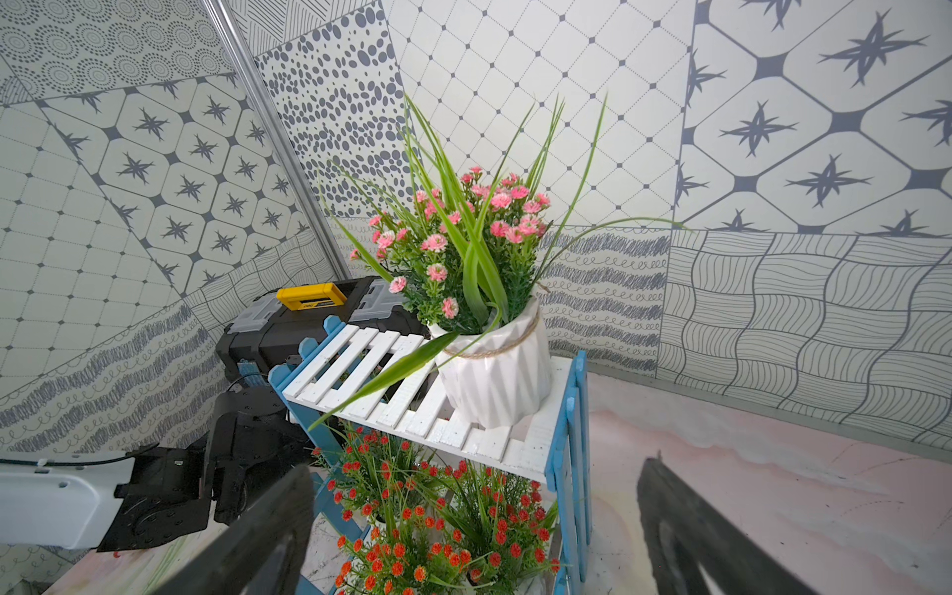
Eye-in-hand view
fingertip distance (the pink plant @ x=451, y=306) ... 0.093 m
